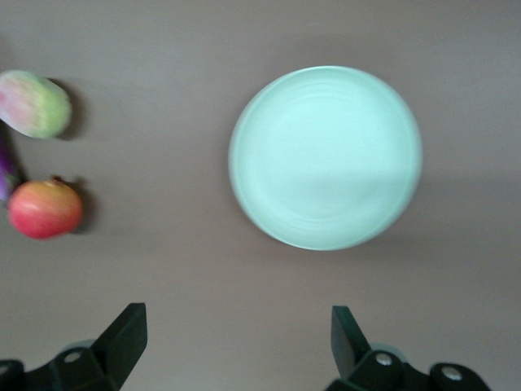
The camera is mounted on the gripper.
In the image from the wrist camera, what shift lines the gripper up on the red fruit at [44, 208] in mm?
255 mm to the left, then 19 mm up
What planar nudge makes the fingers point straight at the green plate at [326, 158] in mm?
94 mm to the right, then 80 mm up
How far are the pincers' tips from the peach at [32, 103] in mm?
358 mm
Would a 200 mm advance of the TCP along its approach vector fall short of the green plate at [326, 158]? (yes/no)
Yes
find the forward offset of the red fruit at [44, 208] from the fingertips along the gripper's pointing direction
[mm]
226 mm
